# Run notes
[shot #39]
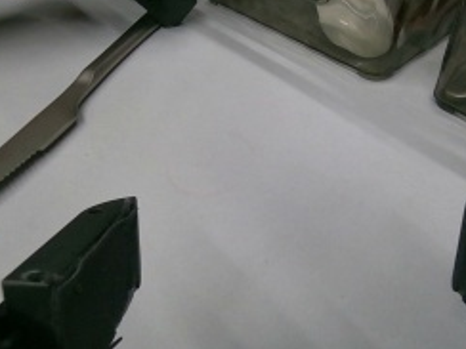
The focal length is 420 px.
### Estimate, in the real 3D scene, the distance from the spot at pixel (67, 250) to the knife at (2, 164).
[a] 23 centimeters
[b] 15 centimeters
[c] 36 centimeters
[b] 15 centimeters

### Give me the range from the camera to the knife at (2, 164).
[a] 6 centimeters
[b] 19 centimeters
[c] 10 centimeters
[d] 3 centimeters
[b] 19 centimeters

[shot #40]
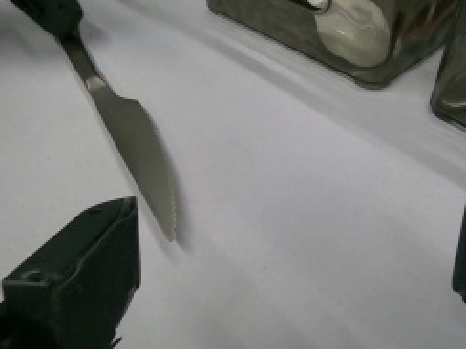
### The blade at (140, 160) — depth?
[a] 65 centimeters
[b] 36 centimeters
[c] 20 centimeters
[c] 20 centimeters

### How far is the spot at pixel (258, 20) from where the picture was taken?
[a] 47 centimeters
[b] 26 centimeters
[b] 26 centimeters

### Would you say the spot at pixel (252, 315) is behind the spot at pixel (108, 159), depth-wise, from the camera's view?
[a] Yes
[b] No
[b] No

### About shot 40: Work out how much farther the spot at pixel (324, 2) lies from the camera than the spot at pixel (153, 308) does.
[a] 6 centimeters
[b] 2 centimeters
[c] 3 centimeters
[a] 6 centimeters

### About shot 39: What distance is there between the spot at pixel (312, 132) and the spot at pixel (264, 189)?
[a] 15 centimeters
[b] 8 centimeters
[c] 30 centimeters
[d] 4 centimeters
[d] 4 centimeters

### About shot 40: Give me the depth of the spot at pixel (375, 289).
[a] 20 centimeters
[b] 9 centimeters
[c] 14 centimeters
[c] 14 centimeters

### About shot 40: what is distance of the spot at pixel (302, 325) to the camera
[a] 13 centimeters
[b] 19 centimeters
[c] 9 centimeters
[a] 13 centimeters

